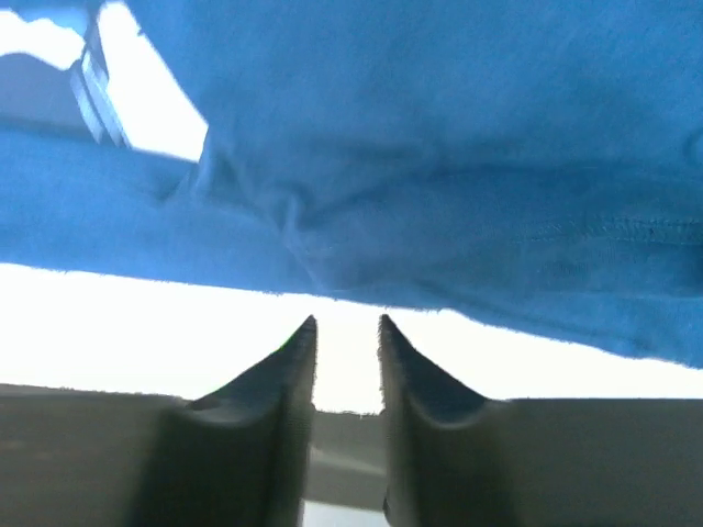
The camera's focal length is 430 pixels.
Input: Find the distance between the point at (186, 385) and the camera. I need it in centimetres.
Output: Roughly 28.3 cm from the viewpoint.
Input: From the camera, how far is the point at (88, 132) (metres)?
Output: It's 0.182 m away.
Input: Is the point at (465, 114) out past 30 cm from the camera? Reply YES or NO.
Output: NO
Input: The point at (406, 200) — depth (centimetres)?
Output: That's 16.7 cm.
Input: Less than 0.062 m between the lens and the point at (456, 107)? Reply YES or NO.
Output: NO
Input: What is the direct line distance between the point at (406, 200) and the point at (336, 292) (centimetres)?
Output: That's roughly 5.8 cm.
